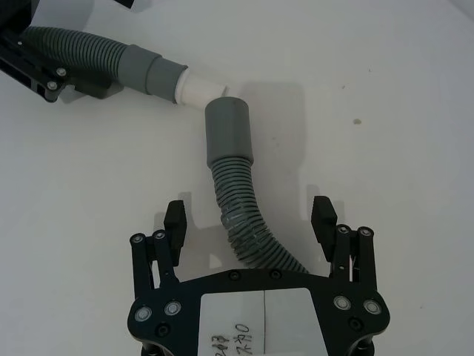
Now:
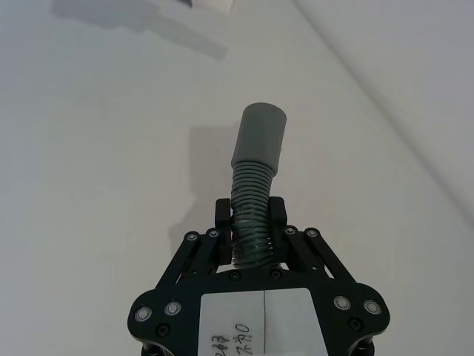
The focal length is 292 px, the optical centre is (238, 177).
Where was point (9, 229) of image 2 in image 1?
[16, 253]
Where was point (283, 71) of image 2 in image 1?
[326, 20]
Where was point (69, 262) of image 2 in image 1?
[85, 289]
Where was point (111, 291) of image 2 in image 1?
hidden
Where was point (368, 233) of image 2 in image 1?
[463, 226]
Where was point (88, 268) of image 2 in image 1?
[107, 294]
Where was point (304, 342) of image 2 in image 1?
on the gripper
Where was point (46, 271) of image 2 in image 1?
[60, 302]
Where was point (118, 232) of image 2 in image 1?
hidden
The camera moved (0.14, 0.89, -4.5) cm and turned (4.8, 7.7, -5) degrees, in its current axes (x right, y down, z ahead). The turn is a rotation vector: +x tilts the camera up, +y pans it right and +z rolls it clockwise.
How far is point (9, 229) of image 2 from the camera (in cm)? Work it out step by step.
In image 1: (16, 253)
Lens distortion: small
Without the rotation = (16, 253) rotated by (-4.8, -7.7, 5) degrees = (-69, 267)
Shift in x = -69 − 9 = -78 px
Pixels from centre = -69 − 238 = -307 px
Depth = (focal length × move right − pixels from centre × move ahead) / shift = (292 × 0.14 − (-307) × (-4.5)) / (-78) = (40.88 − 1381.5) / (-78) = -1340.62 / (-78) = 17.2 cm
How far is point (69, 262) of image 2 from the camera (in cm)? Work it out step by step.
In image 1: (85, 289)
Lens distortion: small
Without the rotation = (85, 289) rotated by (-4.8, -7.7, 5) degrees = (12, 312)
Shift in x = 12 − 69 = -57 px
Pixels from centre = 12 − 238 = -226 px
Depth = (focal length × move right − pixels from centre × move ahead) / shift = (292 × 0.14 − (-226) × (-4.5)) / (-57) = (40.88 − 1017) / (-57) = -976.12 / (-57) = 17.1 cm
